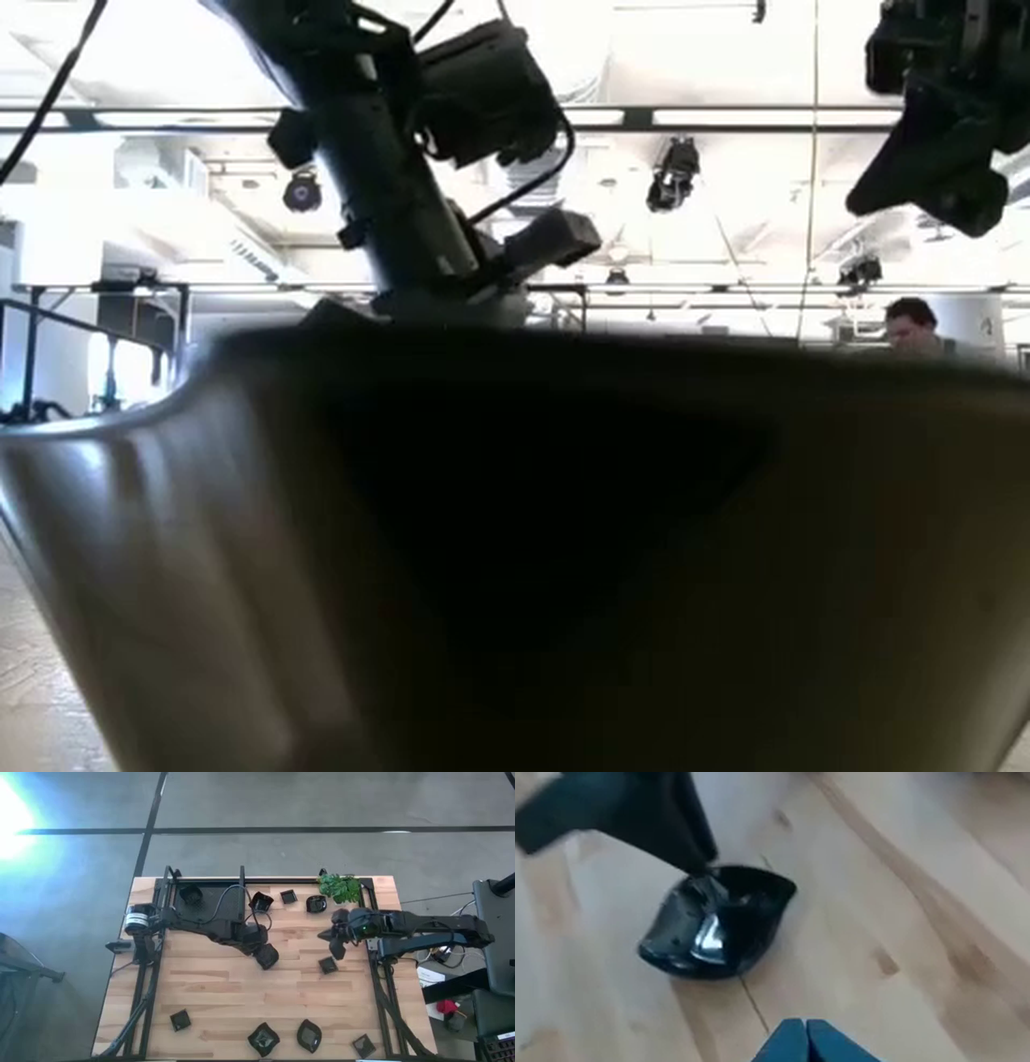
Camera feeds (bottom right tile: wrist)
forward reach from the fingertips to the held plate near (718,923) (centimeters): 20.4
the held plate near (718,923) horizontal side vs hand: left
